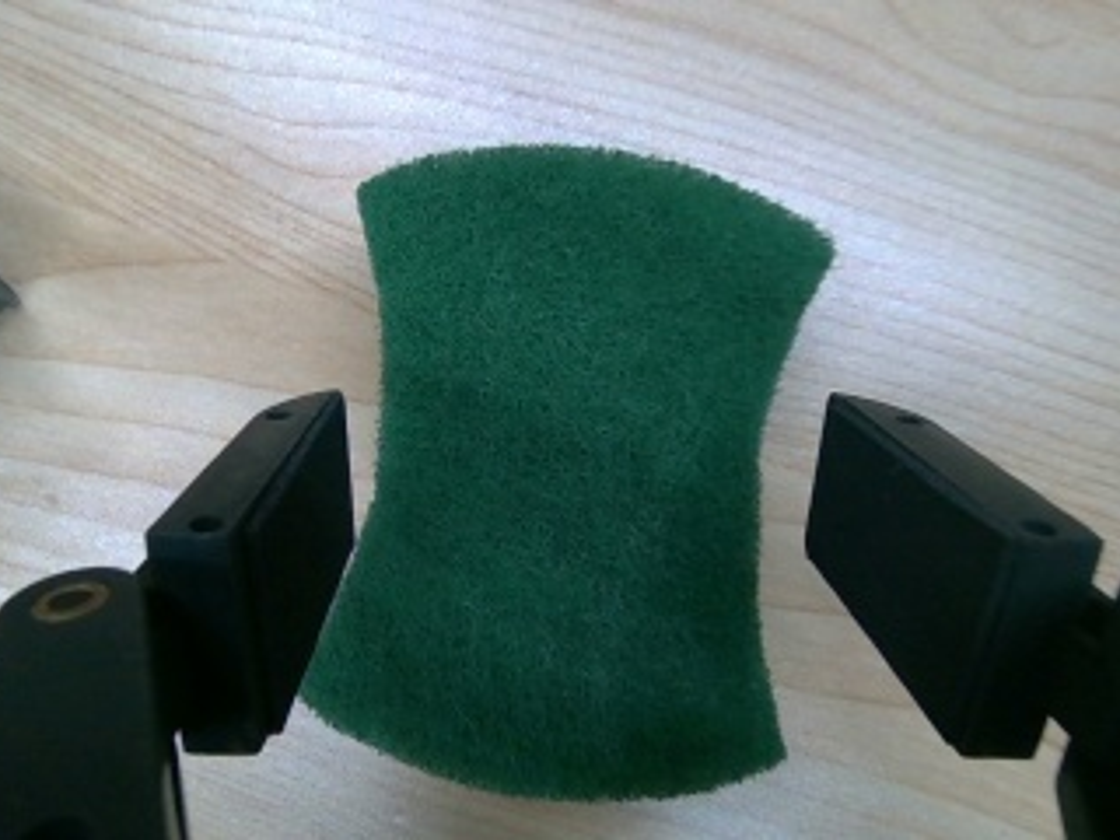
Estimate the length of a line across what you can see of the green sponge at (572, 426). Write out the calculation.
Actual span ≈ 10.0 cm
Endpoints: (536, 796), (599, 151)
Apparent span = √((599 - 536)² + (796 - 151)²) = 648 px
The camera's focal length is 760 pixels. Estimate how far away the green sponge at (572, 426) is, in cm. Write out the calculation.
Distance = focal length · actual span / apparent span = 760 · 10.0 / 648 = 11.7 cm
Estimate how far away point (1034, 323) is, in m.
0.145
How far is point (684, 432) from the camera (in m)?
0.117
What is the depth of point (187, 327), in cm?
14.7
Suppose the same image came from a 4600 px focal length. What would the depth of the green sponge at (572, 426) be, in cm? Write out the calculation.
Distance = focal length · actual span / apparent span = 4600 · 10.0 / 648 = 71.0 cm
